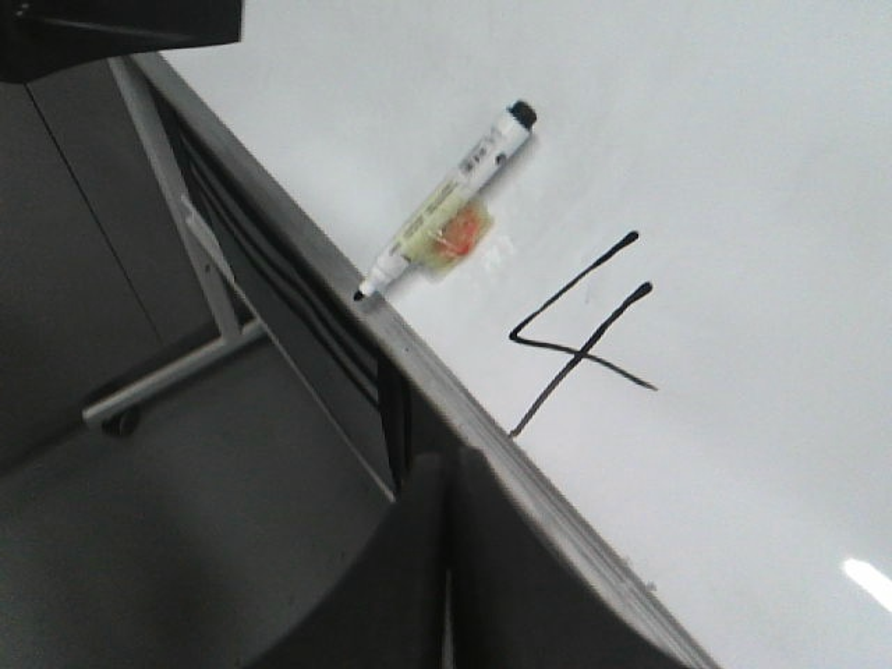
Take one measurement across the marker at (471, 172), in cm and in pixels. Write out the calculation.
True size ≈ 12.7 cm
Endpoints: (368, 294), (528, 107)
Size in pixels = √((528 - 368)² + (294 - 107)²) = 246 px
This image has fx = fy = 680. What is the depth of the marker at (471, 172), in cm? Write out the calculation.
Distance from the camera = focal length × true size / size in pixels = 680 × 12.7 / 246 = 35.1 cm
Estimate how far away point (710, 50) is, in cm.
29.0
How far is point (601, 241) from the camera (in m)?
0.308
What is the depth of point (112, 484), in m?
1.282
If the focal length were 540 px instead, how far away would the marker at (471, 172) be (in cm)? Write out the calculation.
Distance from the camera = focal length × true size / size in pixels = 540 × 12.7 / 246 = 27.9 cm
